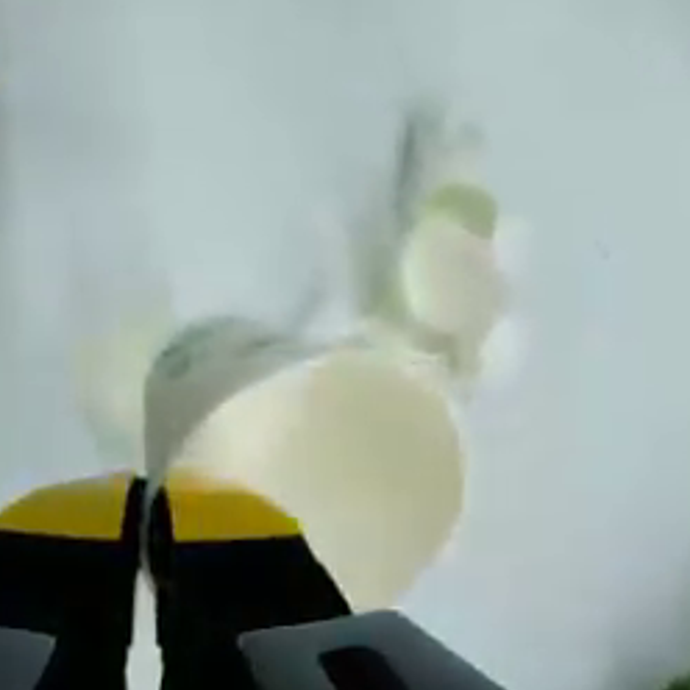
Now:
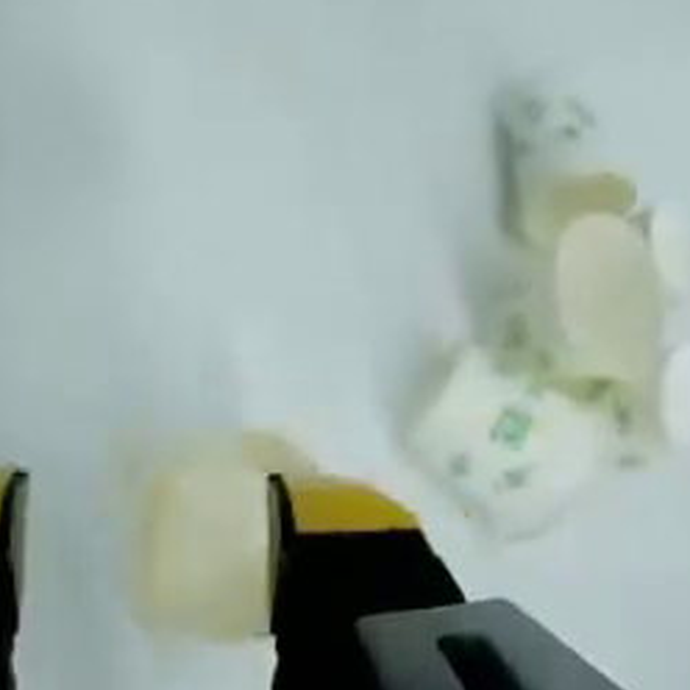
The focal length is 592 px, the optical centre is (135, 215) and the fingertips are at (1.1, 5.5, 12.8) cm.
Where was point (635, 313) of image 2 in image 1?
[468, 292]
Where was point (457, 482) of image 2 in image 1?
[322, 389]
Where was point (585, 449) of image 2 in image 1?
[424, 385]
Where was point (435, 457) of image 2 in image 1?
[307, 368]
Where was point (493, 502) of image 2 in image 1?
[343, 412]
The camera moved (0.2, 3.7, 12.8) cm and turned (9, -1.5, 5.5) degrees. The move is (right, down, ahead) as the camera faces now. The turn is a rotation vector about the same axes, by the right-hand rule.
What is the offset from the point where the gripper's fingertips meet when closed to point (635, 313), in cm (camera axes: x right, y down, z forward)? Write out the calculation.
Same point in image 1: (468, 292)
Lens distortion: too large to triangulate
Depth by eye ≈ 18.6 cm
Right of the camera ≈ 21.8 cm
Down from the camera ≈ 4.2 cm
From the fingertips = (right, down, depth) - fingertips = (21.8, 4.2, 18.6) - (1.1, 5.5, 12.8) = (20.7, -1.3, 5.8) cm
Between the fingers? no
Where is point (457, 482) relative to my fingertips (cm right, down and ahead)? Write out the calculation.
Same point in image 1: (322, 389)
Lens distortion: too large to triangulate
Depth by eye ≈ 21.1 cm
Right of the camera ≈ 14.0 cm
Down from the camera ≈ 11.6 cm
From the fingertips = (right, down, depth) - fingertips = (14.0, 11.6, 21.1) - (1.1, 5.5, 12.8) = (12.9, 6.1, 8.3) cm
Between the fingers? no
